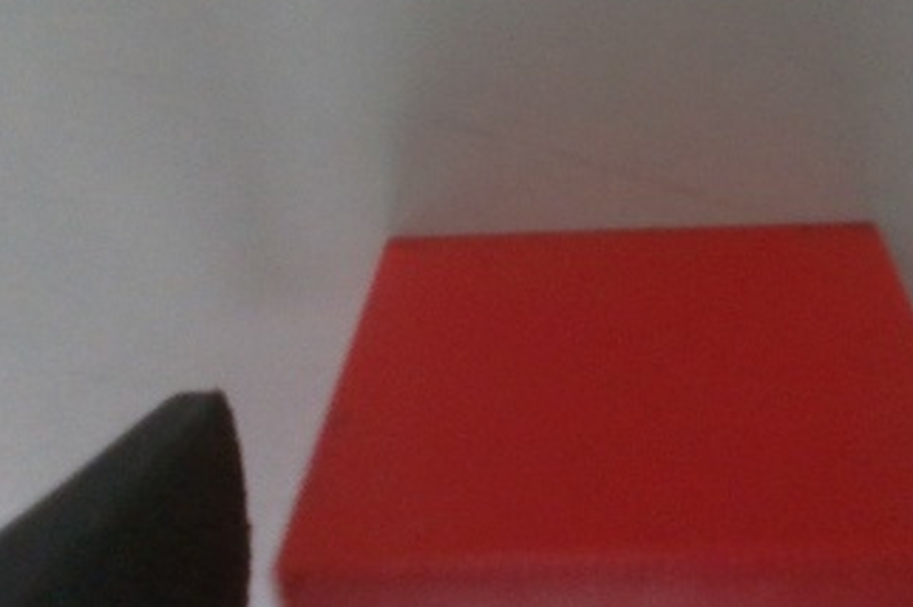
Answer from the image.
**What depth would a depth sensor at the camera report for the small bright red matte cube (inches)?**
4.3

